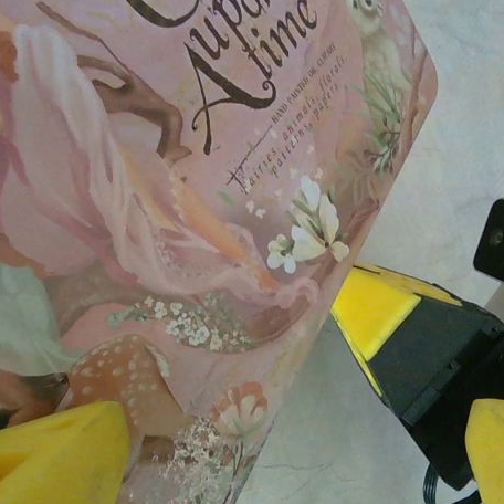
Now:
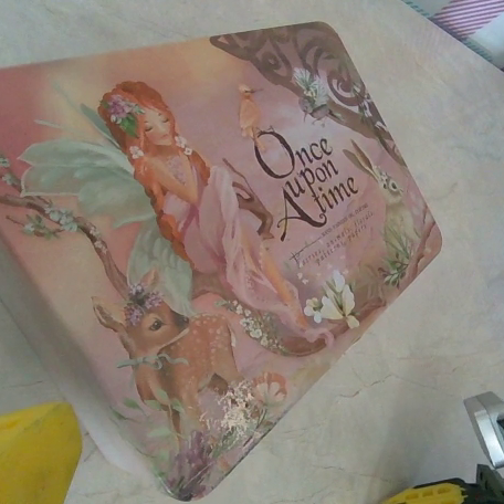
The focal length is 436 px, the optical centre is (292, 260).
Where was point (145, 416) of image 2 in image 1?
out of view
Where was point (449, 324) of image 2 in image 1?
[404, 259]
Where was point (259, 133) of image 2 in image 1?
out of view
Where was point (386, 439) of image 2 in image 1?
[305, 415]
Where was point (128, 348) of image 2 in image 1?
out of view
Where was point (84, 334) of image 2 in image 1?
out of view
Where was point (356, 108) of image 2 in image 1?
out of view
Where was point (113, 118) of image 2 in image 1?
out of view
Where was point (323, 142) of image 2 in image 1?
out of view
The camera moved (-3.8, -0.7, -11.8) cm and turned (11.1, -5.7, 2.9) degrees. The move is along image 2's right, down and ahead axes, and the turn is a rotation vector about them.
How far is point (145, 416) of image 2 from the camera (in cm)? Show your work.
Same point in image 1: out of view, so can't triangulate
Depth ≈ 15.9 cm
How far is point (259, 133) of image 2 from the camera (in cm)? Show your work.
Same point in image 1: out of view, so can't triangulate
Depth ≈ 22.8 cm
